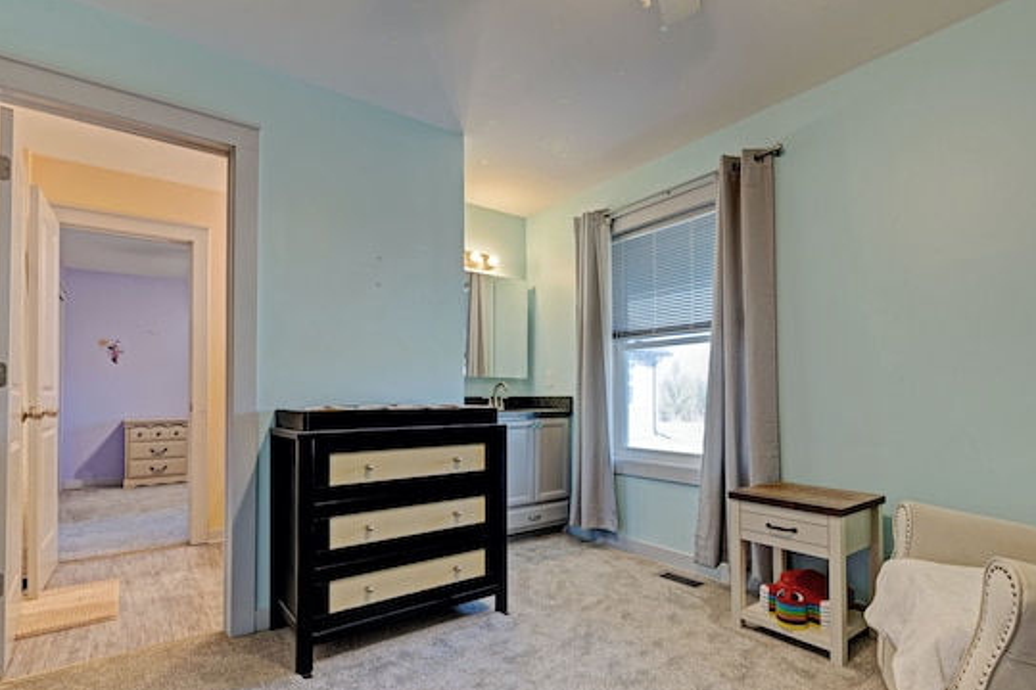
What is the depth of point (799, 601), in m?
2.328
